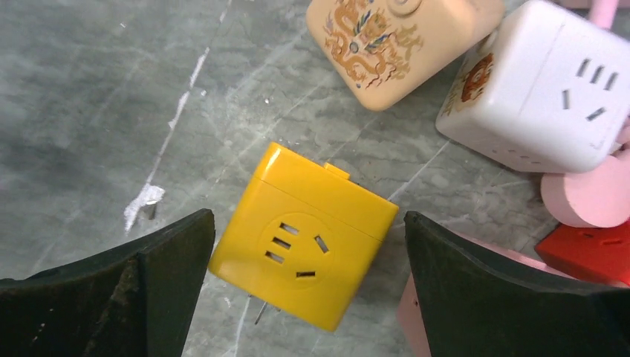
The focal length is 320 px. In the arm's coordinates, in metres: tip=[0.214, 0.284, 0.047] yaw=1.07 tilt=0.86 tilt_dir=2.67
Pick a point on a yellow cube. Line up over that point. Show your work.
Yellow cube: pixel (300, 243)
Going straight down, the gripper lands at: (308, 217)
Offset right in the image ≈ -0.002 m
Offset up in the image ≈ -0.008 m
Image right, in the arm's axes = (cos(yaw), sin(yaw)) = (cos(1.07), sin(1.07)) = (0.480, 0.877)
Image up, in the arm's axes = (-sin(yaw), cos(yaw)) = (-0.877, 0.480)
Move = offset right × image right + offset up × image up = -0.002 × (0.480, 0.877) + (-0.008) × (-0.877, 0.480) = (0.006, -0.006) m
Target = tip + move = (0.214, 0.284) + (0.006, -0.006) = (0.220, 0.278) m
Distance to move = √(0.006² + (-0.006)²) = 0.008 m
Already lined up (within 0.02 m)? 0.008 < 0.02, so yes
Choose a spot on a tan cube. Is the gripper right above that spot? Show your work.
Tan cube: pixel (388, 40)
Going straight down, the gripper lands at: (308, 217)
Offset right in the image ≈ 0.032 m
Offset up in the image ≈ 0.071 m
Image right, in the arm's axes = (cos(yaw), sin(yaw)) = (cos(1.07), sin(1.07)) = (0.480, 0.877)
Image up, in the arm's axes = (-sin(yaw), cos(yaw)) = (-0.877, 0.480)
Move = offset right × image right + offset up × image up = 0.032 × (0.480, 0.877) + 0.071 × (-0.877, 0.480) = (-0.047, 0.062) m
Target = tip + move = (0.214, 0.284) + (-0.047, 0.062) = (0.167, 0.346) m
Distance to move = √((-0.047)² + 0.062²) = 0.078 m
Lined up (within 0.02 m)? 0.078 ≥ 0.02, so no
